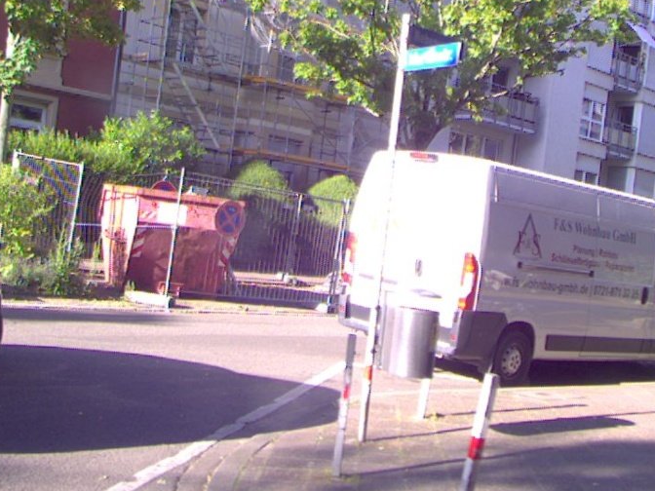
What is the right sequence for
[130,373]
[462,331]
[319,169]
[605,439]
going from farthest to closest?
[319,169]
[462,331]
[130,373]
[605,439]

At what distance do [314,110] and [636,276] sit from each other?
1891 cm

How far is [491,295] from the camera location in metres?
10.5

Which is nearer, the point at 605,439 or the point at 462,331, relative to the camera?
the point at 605,439

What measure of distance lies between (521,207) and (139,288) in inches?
300

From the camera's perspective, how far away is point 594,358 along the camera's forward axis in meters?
12.0

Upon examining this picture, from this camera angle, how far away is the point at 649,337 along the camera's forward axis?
42.0 feet

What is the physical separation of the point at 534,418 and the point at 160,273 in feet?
28.4

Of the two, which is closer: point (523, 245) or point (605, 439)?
point (605, 439)

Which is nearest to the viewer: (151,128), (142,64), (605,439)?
(605,439)

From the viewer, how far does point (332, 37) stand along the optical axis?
23.3 metres

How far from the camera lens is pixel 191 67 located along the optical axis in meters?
28.3

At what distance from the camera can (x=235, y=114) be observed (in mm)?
28653

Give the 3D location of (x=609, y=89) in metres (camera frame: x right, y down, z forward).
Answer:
(11.63, -6.19, 39.27)

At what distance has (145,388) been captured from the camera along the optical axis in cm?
857

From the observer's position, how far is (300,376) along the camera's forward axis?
33.0 ft

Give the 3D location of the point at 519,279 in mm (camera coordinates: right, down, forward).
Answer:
(2154, 359, 10723)

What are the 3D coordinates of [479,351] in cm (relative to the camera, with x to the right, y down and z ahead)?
(166, 111, 1045)

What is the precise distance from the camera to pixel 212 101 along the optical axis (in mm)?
28347

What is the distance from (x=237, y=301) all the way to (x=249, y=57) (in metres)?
13.3

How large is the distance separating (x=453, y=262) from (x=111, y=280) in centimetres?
862

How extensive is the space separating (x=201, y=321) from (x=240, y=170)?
12858mm

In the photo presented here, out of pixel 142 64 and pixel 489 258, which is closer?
pixel 489 258
